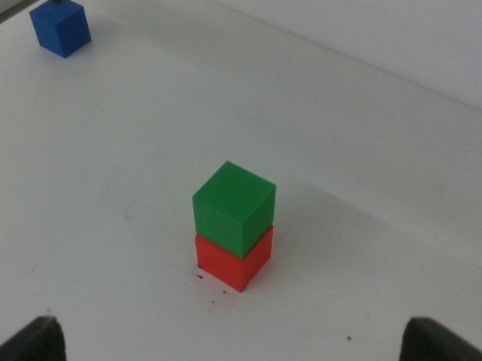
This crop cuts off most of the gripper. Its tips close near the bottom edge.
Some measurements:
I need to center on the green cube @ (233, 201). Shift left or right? right
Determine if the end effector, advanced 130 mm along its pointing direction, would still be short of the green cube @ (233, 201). yep
